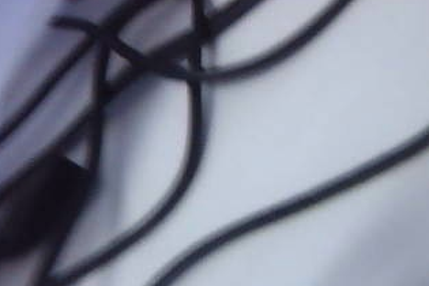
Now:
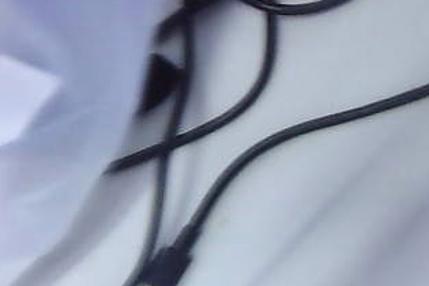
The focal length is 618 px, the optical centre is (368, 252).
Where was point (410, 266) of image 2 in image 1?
out of view
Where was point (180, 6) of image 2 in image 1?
[93, 100]
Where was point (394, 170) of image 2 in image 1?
[362, 278]
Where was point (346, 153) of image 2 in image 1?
[295, 258]
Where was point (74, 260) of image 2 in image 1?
out of view
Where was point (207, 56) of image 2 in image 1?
[126, 151]
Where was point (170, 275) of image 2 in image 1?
out of view
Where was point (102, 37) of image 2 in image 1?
out of view
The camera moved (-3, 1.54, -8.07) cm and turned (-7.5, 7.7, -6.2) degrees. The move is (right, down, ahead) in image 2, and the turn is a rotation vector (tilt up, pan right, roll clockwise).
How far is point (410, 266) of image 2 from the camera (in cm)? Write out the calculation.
Same point in image 1: out of view, so can't triangulate
Depth: about 21.2 cm
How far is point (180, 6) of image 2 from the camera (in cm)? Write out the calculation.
Same point in image 1: (93, 100)
Lens distortion: small
Without the rotation = (93, 100) rotated by (7.5, -7.7, 6.2) degrees = (-4, -42)
Shift in x = -4 - 180 = -184 px
Pixels from centre = -4 - 368 = -372 px
Depth = (focal length * move right - pixels from centre * move ahead) / shift = (618 * (-3) - (-372) * (-8.07)) / (-184) = (-1854 - 3002.04) / (-184) = -4856.04 / (-184) = 26.4 cm
